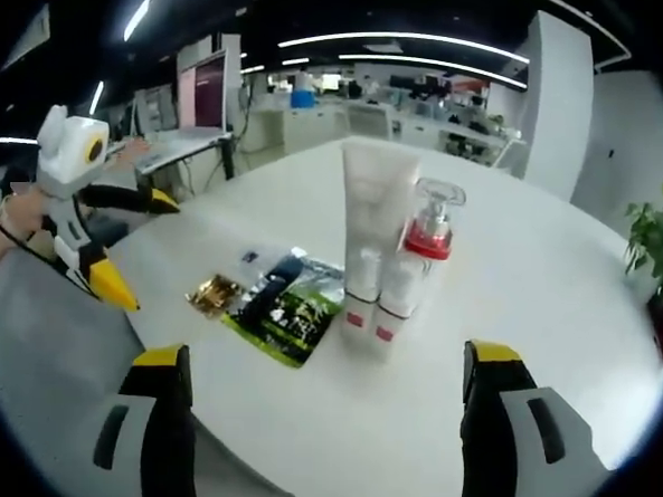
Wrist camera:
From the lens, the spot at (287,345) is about 0.232 meters away.
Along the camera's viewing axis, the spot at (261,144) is 3.410 meters out.
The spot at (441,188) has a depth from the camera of 0.158 meters.
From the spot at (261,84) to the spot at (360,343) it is 5.430 meters.
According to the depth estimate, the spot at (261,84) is 4.002 meters from the camera.
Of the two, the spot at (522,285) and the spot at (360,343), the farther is the spot at (522,285).
